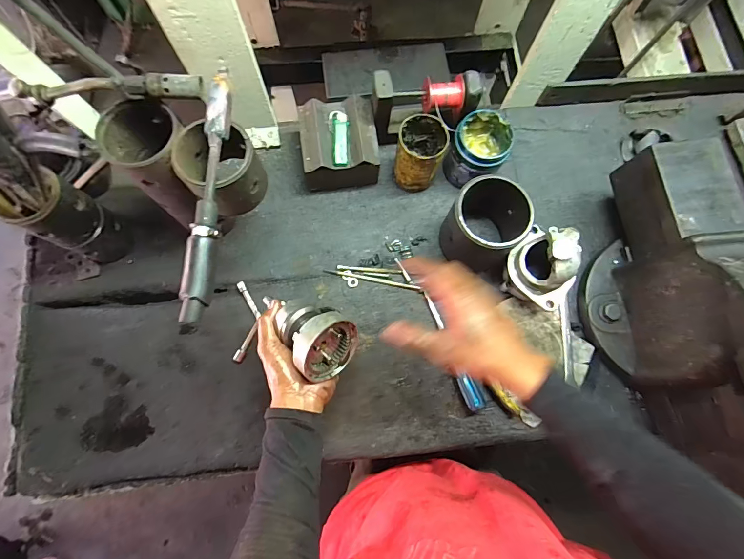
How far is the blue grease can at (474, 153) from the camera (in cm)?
62.2
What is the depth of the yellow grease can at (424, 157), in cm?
61.1
